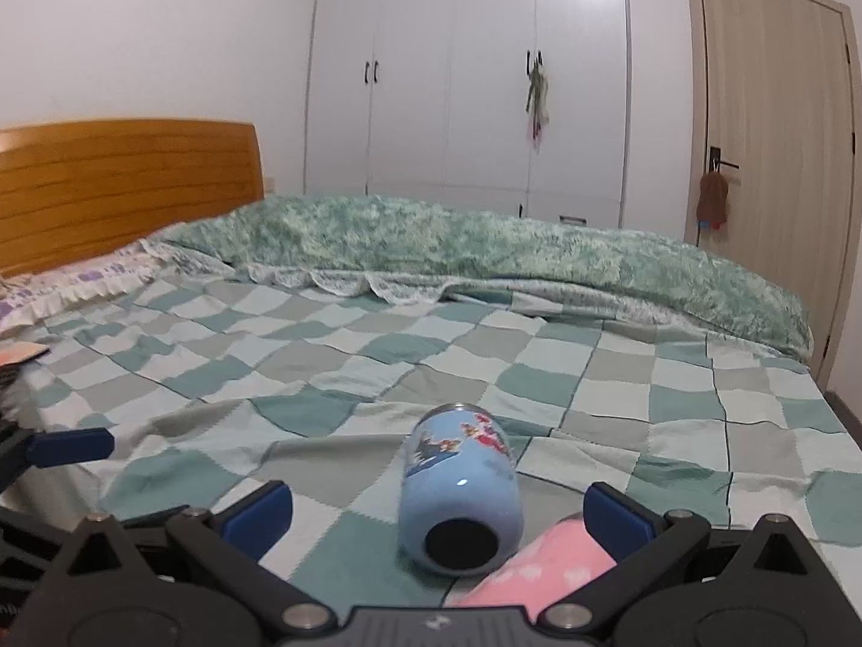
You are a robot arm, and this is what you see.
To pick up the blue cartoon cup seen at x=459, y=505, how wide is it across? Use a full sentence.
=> Side to side, the width of the blue cartoon cup seen at x=459, y=505 is about 7.2 cm.
